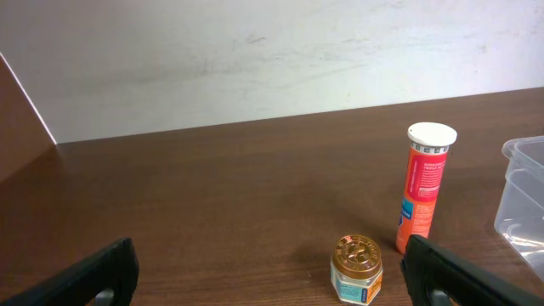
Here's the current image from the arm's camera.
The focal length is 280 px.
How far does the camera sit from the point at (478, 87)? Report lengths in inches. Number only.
24
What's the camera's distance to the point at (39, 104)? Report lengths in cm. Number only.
64
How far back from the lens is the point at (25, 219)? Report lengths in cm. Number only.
42
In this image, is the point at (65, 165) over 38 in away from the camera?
nope
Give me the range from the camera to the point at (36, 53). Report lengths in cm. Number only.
58
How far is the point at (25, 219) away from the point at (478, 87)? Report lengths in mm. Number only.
885
